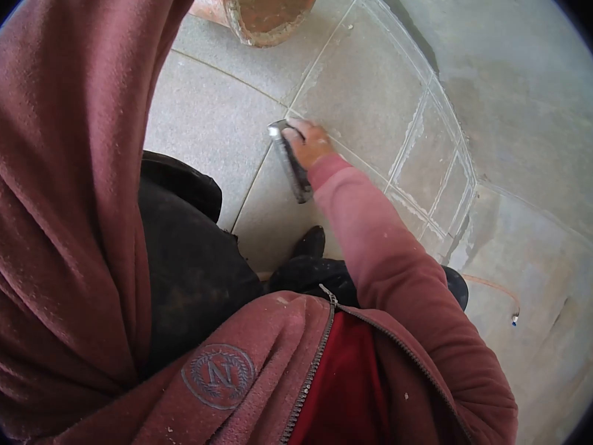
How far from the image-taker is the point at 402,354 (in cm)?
13.4

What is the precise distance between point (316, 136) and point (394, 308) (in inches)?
10.92

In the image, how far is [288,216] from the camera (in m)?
0.517

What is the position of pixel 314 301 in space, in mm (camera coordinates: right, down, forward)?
(17, 74, 205)

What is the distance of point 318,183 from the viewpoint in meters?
0.359

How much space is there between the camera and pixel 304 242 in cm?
56.7

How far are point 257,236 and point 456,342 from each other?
1.411 ft

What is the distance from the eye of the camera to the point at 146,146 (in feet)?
1.024

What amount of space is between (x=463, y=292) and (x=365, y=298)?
0.198 metres

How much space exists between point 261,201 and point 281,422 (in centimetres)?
41.3

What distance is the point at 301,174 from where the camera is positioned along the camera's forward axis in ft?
1.372

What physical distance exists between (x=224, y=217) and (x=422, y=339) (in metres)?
0.397

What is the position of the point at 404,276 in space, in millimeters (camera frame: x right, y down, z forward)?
(128, 63, 244)

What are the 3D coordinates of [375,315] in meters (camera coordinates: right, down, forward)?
(0.074, 0.084, 0.188)

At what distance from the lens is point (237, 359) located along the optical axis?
95 mm

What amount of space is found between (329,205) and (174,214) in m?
0.247

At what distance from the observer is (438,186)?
851 millimetres

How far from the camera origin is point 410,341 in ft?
0.468
